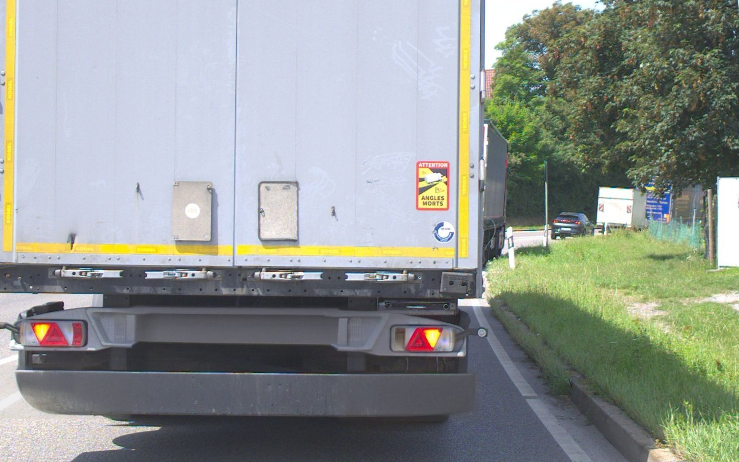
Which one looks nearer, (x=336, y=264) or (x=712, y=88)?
(x=336, y=264)

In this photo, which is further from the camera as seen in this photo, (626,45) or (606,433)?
(626,45)

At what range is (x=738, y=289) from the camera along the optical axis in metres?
29.0

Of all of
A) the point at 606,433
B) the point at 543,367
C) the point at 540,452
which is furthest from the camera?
the point at 543,367

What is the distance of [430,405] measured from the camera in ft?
27.7

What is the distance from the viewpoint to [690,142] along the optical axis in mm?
35829

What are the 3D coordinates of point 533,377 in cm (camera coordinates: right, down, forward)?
(146, 129, 1455)

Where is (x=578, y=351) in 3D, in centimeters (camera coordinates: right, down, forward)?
(183, 105, 1434)

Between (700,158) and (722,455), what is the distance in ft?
95.1

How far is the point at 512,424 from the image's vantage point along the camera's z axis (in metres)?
11.4

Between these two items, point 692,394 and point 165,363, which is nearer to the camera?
point 165,363

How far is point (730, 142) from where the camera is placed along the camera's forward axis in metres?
35.1

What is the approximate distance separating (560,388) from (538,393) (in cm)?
21

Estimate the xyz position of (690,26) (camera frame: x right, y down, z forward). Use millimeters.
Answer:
(6998, -4426, 35710)

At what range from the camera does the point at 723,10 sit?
37.2 metres

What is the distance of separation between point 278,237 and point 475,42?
1449 mm

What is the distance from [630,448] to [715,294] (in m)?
18.3

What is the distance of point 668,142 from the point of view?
36.5 metres

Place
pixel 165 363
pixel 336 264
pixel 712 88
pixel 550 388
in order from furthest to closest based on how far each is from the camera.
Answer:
pixel 712 88 > pixel 550 388 > pixel 165 363 > pixel 336 264

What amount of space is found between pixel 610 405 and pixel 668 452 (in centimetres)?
201

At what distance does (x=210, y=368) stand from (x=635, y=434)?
264 cm

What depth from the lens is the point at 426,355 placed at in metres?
8.44

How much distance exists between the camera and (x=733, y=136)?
35264 mm
